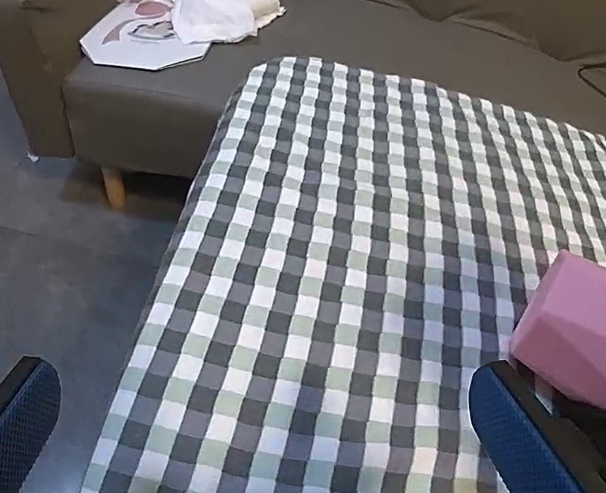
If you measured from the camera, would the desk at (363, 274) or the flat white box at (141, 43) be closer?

The desk.

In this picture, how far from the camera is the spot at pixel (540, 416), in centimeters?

8.9 cm.

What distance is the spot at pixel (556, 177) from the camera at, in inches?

11.9 in.

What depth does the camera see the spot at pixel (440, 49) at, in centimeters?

85.1 cm.

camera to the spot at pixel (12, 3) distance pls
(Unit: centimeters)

54.0 cm.

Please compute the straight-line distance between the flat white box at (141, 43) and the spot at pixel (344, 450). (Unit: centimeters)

71.4 cm.

